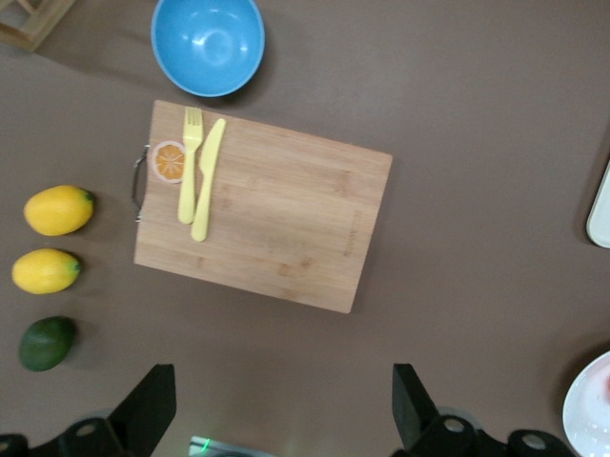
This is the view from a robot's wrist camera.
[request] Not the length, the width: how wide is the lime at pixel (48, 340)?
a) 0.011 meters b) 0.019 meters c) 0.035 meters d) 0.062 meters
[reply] d) 0.062 meters
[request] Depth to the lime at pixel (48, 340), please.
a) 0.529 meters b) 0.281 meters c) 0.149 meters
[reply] a) 0.529 meters
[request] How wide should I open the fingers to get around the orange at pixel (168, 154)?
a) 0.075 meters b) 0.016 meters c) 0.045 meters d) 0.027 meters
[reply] c) 0.045 meters
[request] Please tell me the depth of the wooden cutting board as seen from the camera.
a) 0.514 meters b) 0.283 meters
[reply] a) 0.514 meters
